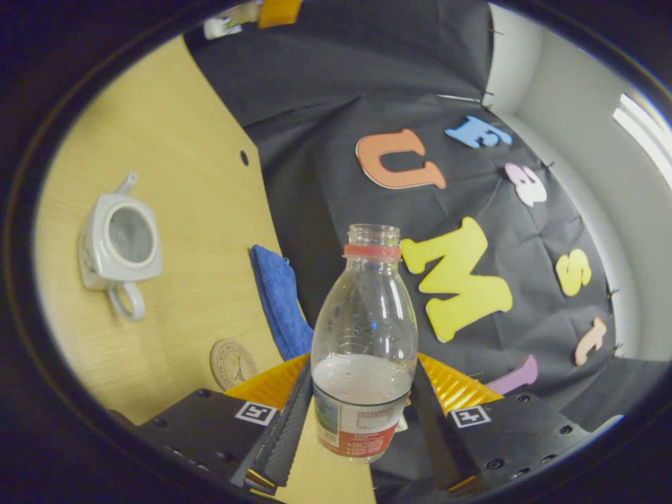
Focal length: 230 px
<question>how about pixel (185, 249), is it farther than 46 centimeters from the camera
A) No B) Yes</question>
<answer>A</answer>
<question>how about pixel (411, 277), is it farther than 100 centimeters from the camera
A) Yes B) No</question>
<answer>B</answer>
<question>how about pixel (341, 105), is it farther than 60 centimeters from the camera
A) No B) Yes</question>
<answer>B</answer>
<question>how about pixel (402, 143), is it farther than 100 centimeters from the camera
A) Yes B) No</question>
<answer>B</answer>
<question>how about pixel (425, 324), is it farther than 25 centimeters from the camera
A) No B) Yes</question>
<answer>B</answer>
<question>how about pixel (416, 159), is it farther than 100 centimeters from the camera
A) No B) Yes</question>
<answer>A</answer>
